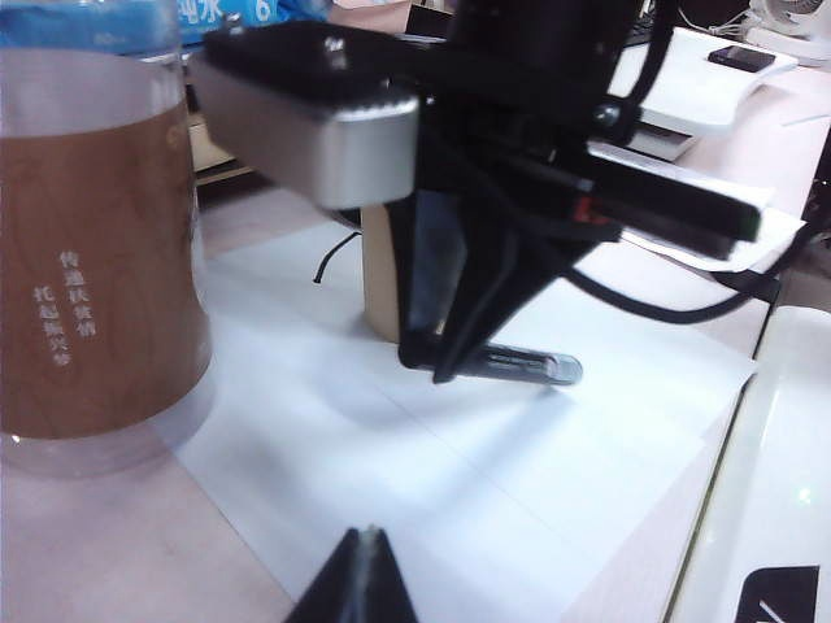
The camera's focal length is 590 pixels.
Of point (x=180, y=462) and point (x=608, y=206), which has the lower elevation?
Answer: point (x=180, y=462)
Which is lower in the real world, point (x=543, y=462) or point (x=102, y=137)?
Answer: point (x=543, y=462)
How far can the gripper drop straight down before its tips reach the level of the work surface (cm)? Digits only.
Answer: 12.8
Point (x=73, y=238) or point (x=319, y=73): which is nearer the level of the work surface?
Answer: point (x=73, y=238)
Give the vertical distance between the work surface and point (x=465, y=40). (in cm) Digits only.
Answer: 18.0
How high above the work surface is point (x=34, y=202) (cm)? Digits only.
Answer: 12.7
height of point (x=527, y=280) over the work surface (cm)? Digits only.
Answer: 10.9
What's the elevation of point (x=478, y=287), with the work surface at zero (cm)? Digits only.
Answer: 11.1
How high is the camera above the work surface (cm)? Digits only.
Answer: 21.5
